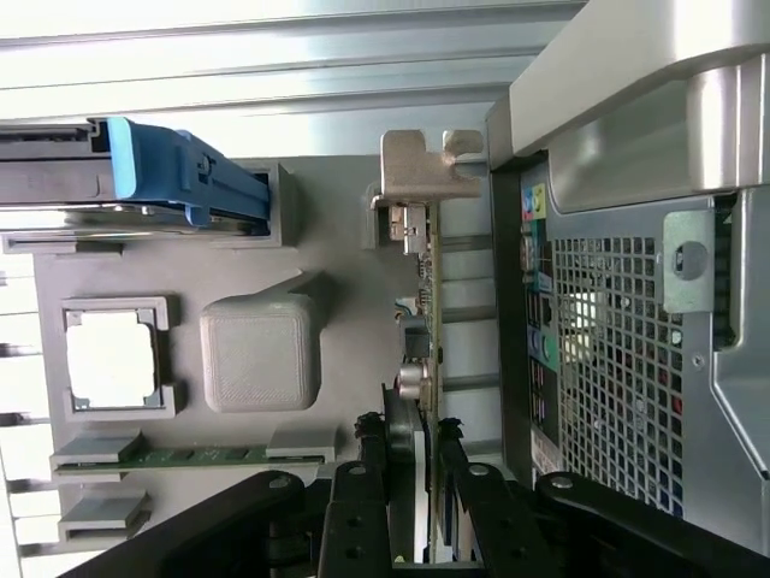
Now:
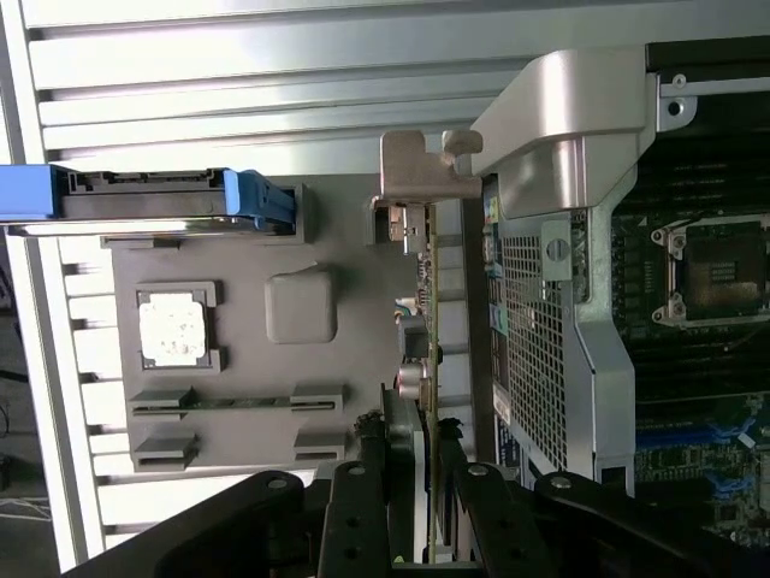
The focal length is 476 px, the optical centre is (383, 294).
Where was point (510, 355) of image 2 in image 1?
[563, 398]
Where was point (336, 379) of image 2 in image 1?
[327, 422]
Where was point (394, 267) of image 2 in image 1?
[402, 278]
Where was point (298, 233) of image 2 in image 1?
[274, 232]
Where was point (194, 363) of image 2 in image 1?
[140, 403]
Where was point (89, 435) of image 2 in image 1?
[10, 493]
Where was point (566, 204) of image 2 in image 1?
[709, 181]
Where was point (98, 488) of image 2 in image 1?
[21, 560]
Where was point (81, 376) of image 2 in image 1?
[2, 417]
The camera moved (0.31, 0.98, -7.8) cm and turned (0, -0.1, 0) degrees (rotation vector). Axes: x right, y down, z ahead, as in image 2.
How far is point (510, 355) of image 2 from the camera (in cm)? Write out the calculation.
Same point in image 1: (563, 398)
Lens distortion: small
Without the rotation = (563, 398) rotated by (0, 0.1, 0) degrees = (564, 398)
Parallax in x = 564 - 510 = 54 px
Pixels from centre = 564 - 383 = 181 px
Depth = (focal length * move right - pixels from centre * move ahead) / parallax = (476 * 0.31 - 181 * (-7.8)) / 54 = (147.56 - (-1411.8)) / 54 = 1559.36 / 54 = 28.9 cm
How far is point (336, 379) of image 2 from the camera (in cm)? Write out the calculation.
Same point in image 1: (327, 422)
Lens distortion: small
Without the rotation = (327, 422) rotated by (0, 0.1, 0) degrees = (328, 422)
Parallax in y = 422 - 379 = 43 px
Pixels from centre = 422 - 294 = 128 px
Depth = (focal length * move down - pixels from centre * move ahead) / parallax = (476 * 0.98 - 128 * (-7.8)) / 43 = (466.48 - (-998.4)) / 43 = 1464.88 / 43 = 34.1 cm
